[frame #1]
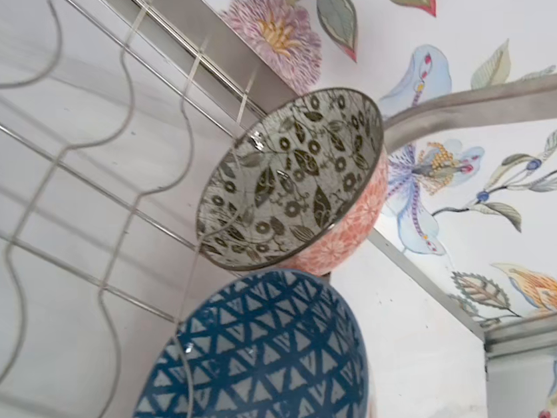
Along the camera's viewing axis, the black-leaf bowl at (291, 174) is 11.7 inches out.
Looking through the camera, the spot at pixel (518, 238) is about 18.6 inches away.
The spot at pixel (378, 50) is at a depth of 14.6 inches.
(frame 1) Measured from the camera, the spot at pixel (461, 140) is 16.2 inches away.
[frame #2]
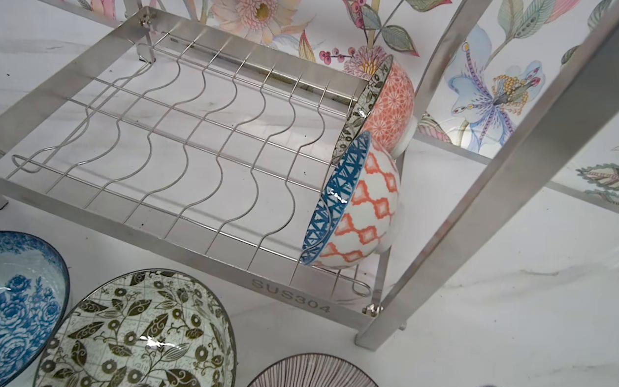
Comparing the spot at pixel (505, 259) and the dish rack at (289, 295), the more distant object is the spot at pixel (505, 259).
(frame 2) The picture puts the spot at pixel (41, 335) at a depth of 9.9 inches.
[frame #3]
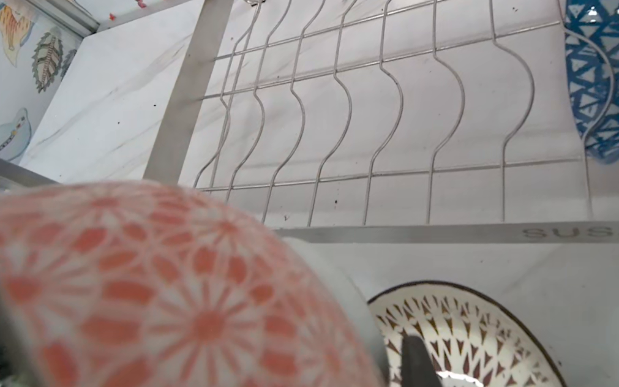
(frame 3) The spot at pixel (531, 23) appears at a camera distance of 10.0 inches.
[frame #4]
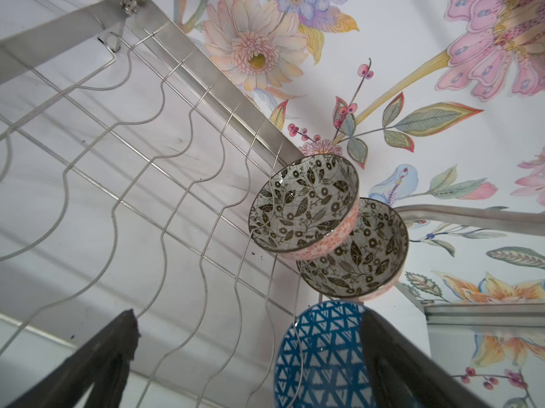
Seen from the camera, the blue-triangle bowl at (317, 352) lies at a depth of 8.9 inches.
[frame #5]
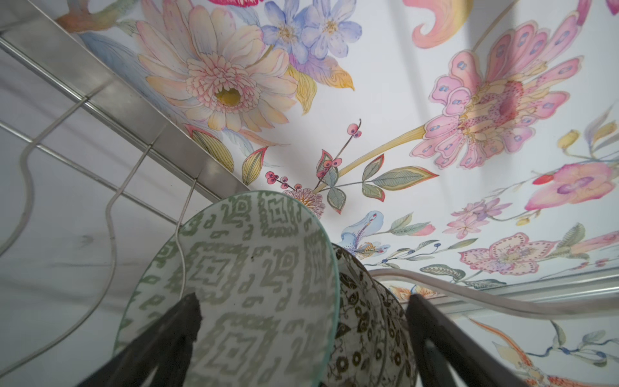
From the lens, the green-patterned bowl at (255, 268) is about 6.2 inches away.
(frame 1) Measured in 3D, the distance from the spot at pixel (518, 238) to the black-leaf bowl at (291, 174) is 12.4 inches.
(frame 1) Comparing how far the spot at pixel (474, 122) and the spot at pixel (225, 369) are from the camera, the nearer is the spot at pixel (225, 369).
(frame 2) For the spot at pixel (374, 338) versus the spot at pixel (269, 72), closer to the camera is the spot at pixel (374, 338).
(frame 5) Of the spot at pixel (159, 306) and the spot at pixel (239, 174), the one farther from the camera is the spot at pixel (239, 174).
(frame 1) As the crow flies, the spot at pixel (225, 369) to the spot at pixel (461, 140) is 12.0 inches.
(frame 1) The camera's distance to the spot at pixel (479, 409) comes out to 18.3 inches.
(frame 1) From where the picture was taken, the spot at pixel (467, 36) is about 13.7 inches away.
